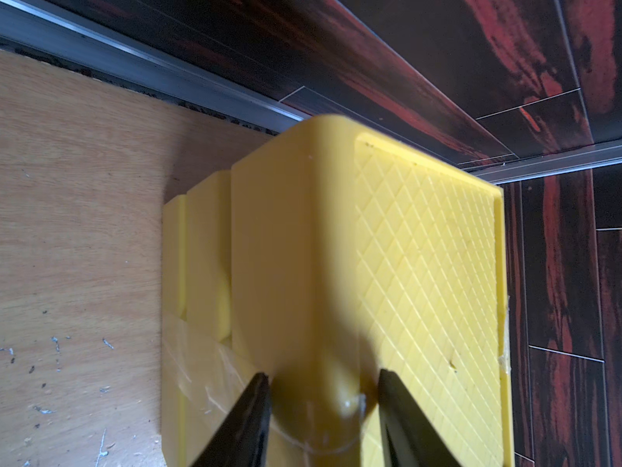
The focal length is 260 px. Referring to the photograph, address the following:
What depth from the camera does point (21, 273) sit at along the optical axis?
19.1 centimetres

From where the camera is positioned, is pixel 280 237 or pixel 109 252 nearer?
pixel 280 237

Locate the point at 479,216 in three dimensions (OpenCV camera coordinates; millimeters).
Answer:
(101, -9, 154)

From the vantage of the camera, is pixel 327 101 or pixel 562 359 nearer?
pixel 327 101

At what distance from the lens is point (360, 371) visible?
0.08 metres

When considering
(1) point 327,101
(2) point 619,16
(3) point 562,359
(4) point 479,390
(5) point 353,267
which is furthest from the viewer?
(3) point 562,359

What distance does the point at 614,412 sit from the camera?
45.6cm

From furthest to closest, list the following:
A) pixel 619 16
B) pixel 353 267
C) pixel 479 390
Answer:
pixel 619 16 > pixel 479 390 > pixel 353 267

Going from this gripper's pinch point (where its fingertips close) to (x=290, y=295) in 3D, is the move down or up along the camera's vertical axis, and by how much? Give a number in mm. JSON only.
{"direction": "up", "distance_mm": 33}

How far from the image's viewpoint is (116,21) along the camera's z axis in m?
0.23

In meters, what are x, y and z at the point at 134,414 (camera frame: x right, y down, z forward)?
(-0.150, 0.144, 0.227)

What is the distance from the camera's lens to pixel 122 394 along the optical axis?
22.2 centimetres

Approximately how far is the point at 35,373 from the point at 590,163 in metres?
0.80

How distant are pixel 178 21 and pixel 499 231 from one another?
0.29 meters

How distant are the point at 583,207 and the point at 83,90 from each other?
2.486 ft

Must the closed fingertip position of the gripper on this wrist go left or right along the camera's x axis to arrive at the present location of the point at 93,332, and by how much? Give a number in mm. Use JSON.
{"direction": "left", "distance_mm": 176}

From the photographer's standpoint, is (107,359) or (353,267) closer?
(353,267)

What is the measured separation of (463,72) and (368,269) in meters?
0.27

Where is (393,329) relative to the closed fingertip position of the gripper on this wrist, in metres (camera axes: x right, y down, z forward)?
(0.028, -0.017, 0.003)

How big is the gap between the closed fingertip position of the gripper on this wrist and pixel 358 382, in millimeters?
20

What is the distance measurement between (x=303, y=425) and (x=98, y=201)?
23.5 centimetres

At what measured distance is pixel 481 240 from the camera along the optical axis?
0.15 meters

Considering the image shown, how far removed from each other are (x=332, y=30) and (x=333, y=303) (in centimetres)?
22.8

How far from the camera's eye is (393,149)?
0.10 m

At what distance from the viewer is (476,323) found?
0.465ft

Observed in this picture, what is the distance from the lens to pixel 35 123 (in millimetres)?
199

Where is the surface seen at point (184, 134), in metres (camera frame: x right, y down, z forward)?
(-0.124, -0.091, 0.263)
